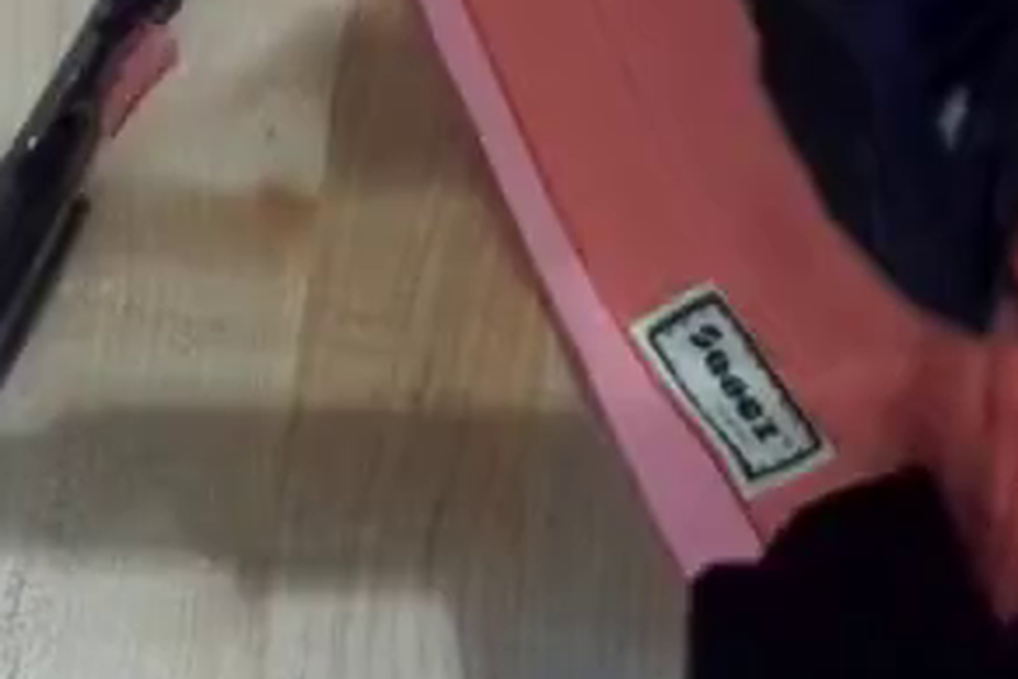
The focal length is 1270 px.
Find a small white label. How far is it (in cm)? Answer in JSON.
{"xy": [697, 348], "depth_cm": 20.0}
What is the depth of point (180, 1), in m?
0.243
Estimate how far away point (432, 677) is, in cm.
23.6
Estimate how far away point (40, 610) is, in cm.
22.4
